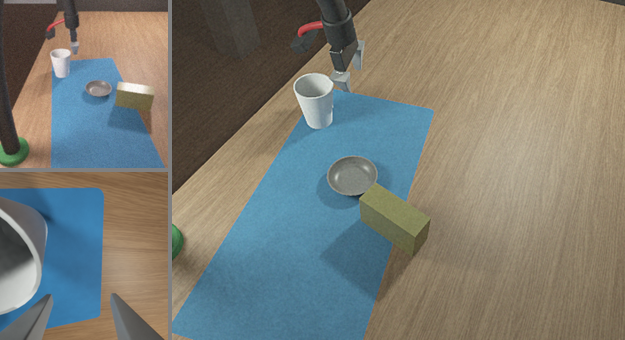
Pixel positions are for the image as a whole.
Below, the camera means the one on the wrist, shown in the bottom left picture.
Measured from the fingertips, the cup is 10.8 cm away.
